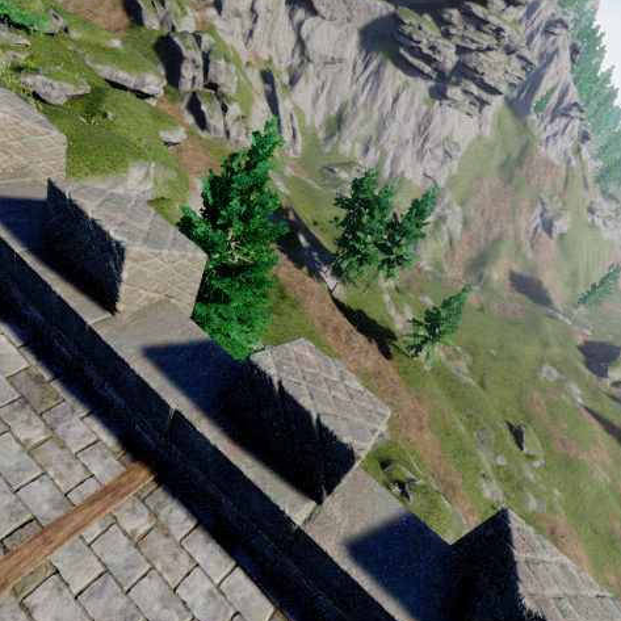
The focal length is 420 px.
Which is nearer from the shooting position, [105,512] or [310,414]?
[310,414]

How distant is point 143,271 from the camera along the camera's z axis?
4651 millimetres

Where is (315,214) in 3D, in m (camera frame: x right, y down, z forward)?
(0.93, -14.33, 61.40)

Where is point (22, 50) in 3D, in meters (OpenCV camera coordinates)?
(-19.05, -17.38, 28.08)

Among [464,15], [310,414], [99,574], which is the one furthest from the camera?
[464,15]

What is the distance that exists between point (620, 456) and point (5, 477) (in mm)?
71870

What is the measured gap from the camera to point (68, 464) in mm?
4669

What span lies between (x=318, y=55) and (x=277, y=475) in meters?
81.7

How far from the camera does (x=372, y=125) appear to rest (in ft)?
248

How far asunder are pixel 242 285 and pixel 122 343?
10.9m

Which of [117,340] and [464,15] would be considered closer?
[117,340]

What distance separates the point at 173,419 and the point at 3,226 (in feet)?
10.5

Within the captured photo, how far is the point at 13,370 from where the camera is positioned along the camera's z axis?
514cm

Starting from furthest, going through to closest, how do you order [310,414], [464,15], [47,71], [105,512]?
[464,15], [47,71], [105,512], [310,414]

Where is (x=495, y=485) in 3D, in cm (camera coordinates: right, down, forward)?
(1648, 1533, 3734)

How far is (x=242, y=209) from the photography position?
44.6ft

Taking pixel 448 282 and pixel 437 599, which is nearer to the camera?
pixel 437 599

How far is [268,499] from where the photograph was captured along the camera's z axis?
13.2 feet

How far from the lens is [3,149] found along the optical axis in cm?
569

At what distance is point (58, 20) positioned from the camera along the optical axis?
3237 cm

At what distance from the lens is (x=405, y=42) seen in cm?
7013

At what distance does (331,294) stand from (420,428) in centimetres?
1636

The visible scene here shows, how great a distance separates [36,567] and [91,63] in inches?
1518
